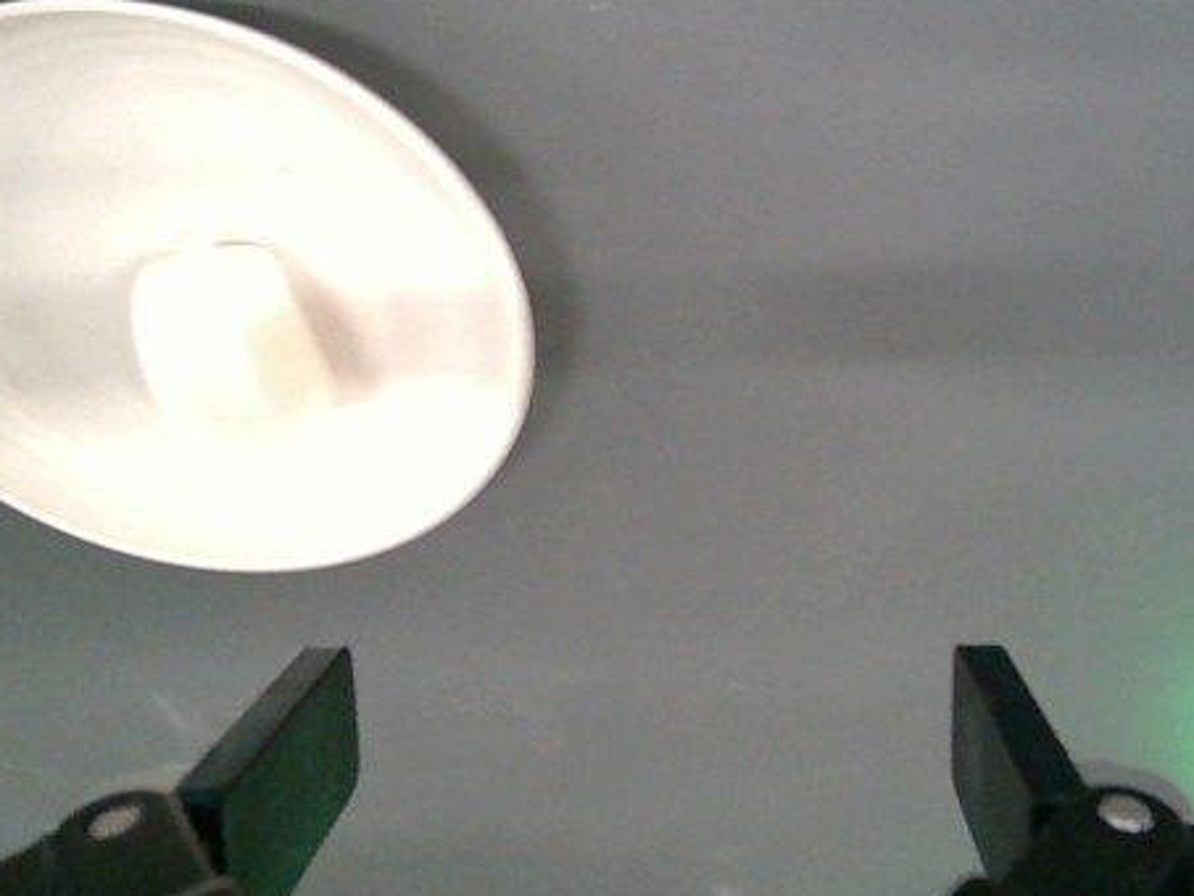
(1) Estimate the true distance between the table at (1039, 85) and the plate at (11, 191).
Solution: 302mm
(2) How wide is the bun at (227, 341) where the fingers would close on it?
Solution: 49mm
